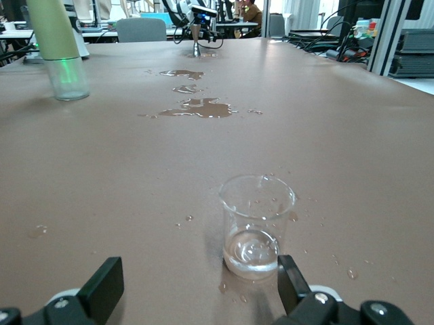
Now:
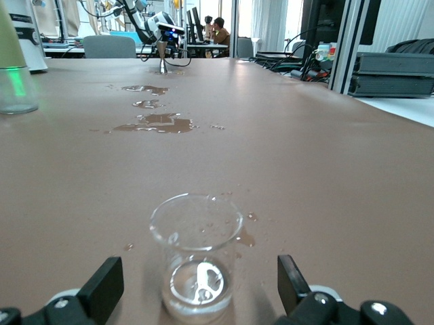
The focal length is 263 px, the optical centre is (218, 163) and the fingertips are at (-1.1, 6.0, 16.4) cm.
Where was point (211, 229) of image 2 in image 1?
[262, 204]
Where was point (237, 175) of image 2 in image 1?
[278, 158]
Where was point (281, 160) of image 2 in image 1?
[319, 144]
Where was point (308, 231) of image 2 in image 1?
[346, 210]
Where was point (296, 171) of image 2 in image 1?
[333, 155]
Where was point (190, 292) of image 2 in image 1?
[246, 253]
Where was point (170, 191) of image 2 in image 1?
[218, 172]
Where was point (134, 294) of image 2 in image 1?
[199, 255]
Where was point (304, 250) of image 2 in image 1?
[342, 226]
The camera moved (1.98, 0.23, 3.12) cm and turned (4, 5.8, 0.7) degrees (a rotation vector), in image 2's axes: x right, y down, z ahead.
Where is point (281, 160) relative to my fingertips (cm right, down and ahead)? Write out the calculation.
In image 1: (319, 144)
Lens distortion: small
With the camera's turn undone = (319, 144) rotated by (-4, -5.8, -0.7) degrees = (289, 162)
Shift in x = 289 - 281 = 8 px, too small to triangulate
Depth ≈ 35.6 cm
Right of the camera = (x - centre x) * depth / focal length = (281 - 218) * 35.6 / 263 = 8.5 cm
Down from the camera = (y - centre y) * depth / focal length = (160 - 163) * 35.6 / 263 = -0.4 cm
Offset = (right, down, depth) - fingertips = (8.5, -0.4, 35.6) - (-1.1, 6.0, 16.4) = (9.6, -6.4, 19.2) cm
Between the fingers? no
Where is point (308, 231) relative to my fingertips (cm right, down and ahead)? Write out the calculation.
In image 1: (346, 210)
Lens distortion: small
With the camera's turn undone = (346, 210) rotated by (-4, -5.8, -0.7) degrees = (317, 225)
Shift in x = 317 - 308 = 9 px, too small to triangulate
Depth ≈ 22.9 cm
Right of the camera = (x - centre x) * depth / focal length = (308 - 218) * 22.9 / 263 = 7.8 cm
Down from the camera = (y - centre y) * depth / focal length = (231 - 163) * 22.9 / 263 = 5.9 cm
Offset = (right, down, depth) - fingertips = (7.8, 5.9, 22.9) - (-1.1, 6.0, 16.4) = (8.9, -0.1, 6.5) cm
Between the fingers? no
